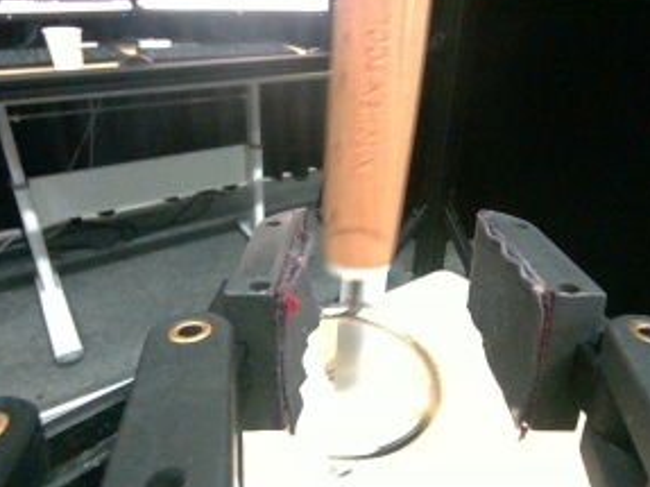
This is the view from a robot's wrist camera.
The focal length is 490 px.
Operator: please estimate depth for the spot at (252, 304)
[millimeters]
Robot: approx. 76 millimeters
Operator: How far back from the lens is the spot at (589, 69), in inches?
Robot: approx. 39.4 inches
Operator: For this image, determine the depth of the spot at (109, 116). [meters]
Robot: approx. 1.804 meters
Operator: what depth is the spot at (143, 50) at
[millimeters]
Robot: approx. 1349 millimeters
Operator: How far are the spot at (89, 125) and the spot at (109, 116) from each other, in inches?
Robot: approx. 3.0 inches
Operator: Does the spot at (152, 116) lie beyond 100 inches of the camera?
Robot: nope
